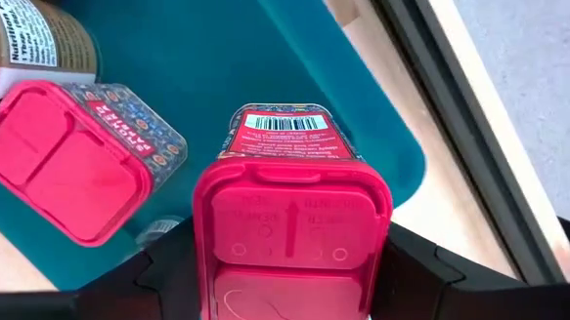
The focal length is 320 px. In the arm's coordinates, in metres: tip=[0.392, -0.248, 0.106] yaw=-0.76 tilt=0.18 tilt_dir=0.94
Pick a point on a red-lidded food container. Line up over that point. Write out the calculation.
Red-lidded food container: at (292, 199)
Where the gripper would land: (285, 226)
Gap right in the image ≈ -0.001 m
Gap up in the image ≈ 0.018 m
Image right, in the arm's axes = (cos(yaw), sin(yaw)) = (cos(-0.76), sin(-0.76)) = (0.725, -0.689)
Image up, in the arm's axes = (-sin(yaw), cos(yaw)) = (0.689, 0.725)
Move = gap right · image right + gap up · image up = -0.001 · (0.725, -0.689) + 0.018 · (0.689, 0.725) = (0.012, 0.014) m
Goal = tip + move = (0.392, -0.248) + (0.012, 0.014) = (0.404, -0.234) m
Length of the move = √(0.012² + 0.014²) = 0.018 m
Lined up to begin with (within 0.02 m)? 0.018 < 0.02, so yes
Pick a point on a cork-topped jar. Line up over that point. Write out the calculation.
Cork-topped jar: at (15, 41)
Where the gripper would land: (285, 226)
Gap right in the image ≈ -0.103 m
Gap up in the image ≈ 0.065 m
Image right, in the arm's axes = (cos(yaw), sin(yaw)) = (cos(-0.76), sin(-0.76)) = (0.725, -0.689)
Image up, in the arm's axes = (-sin(yaw), cos(yaw)) = (0.689, 0.725)
Move = gap right · image right + gap up · image up = -0.103 · (0.725, -0.689) + 0.065 · (0.689, 0.725) = (-0.030, 0.118) m
Goal = tip + move = (0.392, -0.248) + (-0.030, 0.118) = (0.362, -0.130) m
Length of the move = √((-0.030)² + 0.118²) = 0.122 m
Lined up to begin with (within 0.02 m)? 0.122 ≥ 0.02, so no
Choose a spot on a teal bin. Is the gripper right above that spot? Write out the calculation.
Teal bin: at (212, 55)
Where the gripper would land: (285, 226)
Gap right in the image ≈ -0.041 m
Gap up in the image ≈ 0.075 m
Image right, in the arm's axes = (cos(yaw), sin(yaw)) = (cos(-0.76), sin(-0.76)) = (0.725, -0.689)
Image up, in the arm's axes = (-sin(yaw), cos(yaw)) = (0.689, 0.725)
Move = gap right · image right + gap up · image up = -0.041 · (0.725, -0.689) + 0.075 · (0.689, 0.725) = (0.022, 0.083) m
Goal = tip + move = (0.392, -0.248) + (0.022, 0.083) = (0.414, -0.165) m
Length of the move = √(0.022² + 0.083²) = 0.086 m
Lined up (within 0.02 m)? 0.086 ≥ 0.02, so no
